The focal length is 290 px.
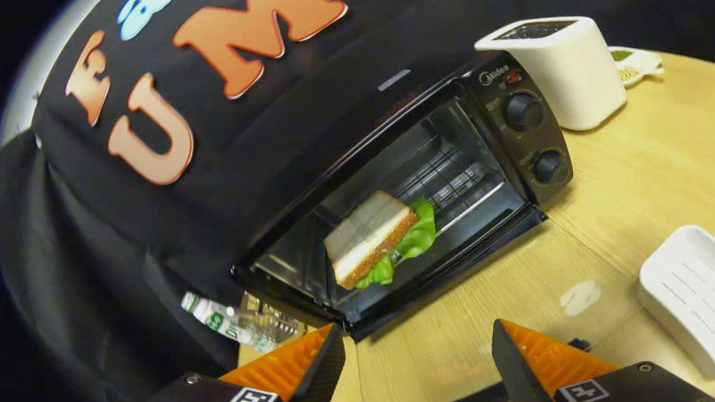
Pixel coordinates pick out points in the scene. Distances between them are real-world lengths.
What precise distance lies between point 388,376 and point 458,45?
0.745 meters

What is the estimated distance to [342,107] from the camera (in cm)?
66.1

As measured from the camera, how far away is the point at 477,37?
562 mm

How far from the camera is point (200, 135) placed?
2.224 feet

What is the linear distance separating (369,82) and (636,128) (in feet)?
1.808

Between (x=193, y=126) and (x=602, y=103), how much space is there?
0.851 metres

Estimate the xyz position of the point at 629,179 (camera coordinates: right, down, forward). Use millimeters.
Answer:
(286, -30, 210)

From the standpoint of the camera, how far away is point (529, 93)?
193mm

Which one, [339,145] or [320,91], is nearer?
[339,145]

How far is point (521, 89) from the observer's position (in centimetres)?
19.1

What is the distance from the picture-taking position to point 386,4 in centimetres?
52.3

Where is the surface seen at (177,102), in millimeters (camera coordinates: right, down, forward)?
(-490, -294, 620)

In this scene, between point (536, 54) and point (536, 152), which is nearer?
point (536, 152)

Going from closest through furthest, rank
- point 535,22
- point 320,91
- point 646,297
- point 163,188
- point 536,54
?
1. point 646,297
2. point 536,54
3. point 535,22
4. point 320,91
5. point 163,188

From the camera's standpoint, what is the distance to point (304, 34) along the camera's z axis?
55.7cm

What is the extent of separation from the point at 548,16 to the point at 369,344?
0.932 metres

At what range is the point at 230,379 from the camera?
0.275 feet

